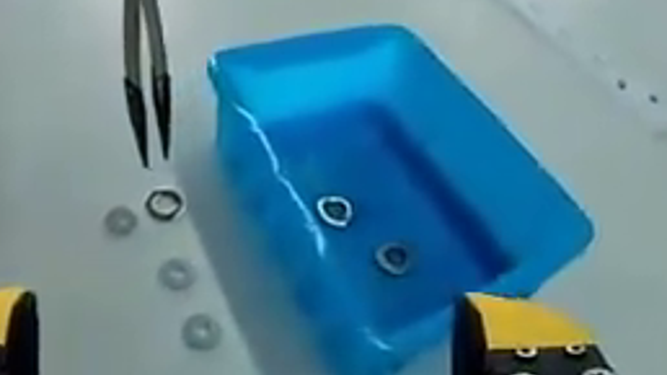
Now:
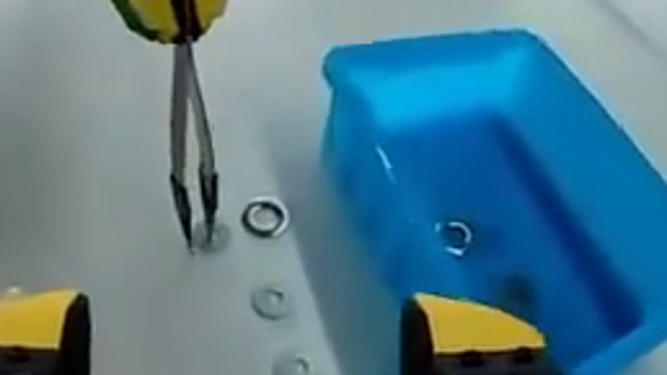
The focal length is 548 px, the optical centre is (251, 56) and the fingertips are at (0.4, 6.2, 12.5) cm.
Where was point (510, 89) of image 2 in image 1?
[385, 78]
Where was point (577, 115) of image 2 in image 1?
[448, 98]
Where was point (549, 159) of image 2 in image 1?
[424, 138]
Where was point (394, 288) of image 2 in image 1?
[281, 258]
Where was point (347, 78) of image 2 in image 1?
[231, 78]
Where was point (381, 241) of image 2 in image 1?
[268, 218]
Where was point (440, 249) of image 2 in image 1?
[323, 222]
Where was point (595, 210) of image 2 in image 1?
[468, 181]
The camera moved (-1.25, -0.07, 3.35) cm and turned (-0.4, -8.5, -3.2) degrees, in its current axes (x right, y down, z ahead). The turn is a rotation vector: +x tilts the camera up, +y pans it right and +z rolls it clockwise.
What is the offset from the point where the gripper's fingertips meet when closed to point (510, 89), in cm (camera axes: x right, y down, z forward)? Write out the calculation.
Match in image 1: (385, 78)
Lens distortion: too large to triangulate
Estimated depth ≈ 26.9 cm
Right of the camera ≈ 13.8 cm
Down from the camera ≈ 1.8 cm
From the fingertips = (right, down, depth) - fingertips = (13.8, 1.8, 26.9) - (0.4, 6.2, 12.5) = (13.4, -4.4, 14.4) cm
Between the fingers? no
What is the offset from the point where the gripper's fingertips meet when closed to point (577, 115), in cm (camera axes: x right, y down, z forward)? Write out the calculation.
Match in image 1: (448, 98)
Lens distortion: too large to triangulate
Estimated depth ≈ 22.6 cm
Right of the camera ≈ 15.5 cm
Down from the camera ≈ 2.8 cm
From the fingertips = (right, down, depth) - fingertips = (15.5, 2.8, 22.6) - (0.4, 6.2, 12.5) = (15.1, -3.4, 10.1) cm
Between the fingers? no
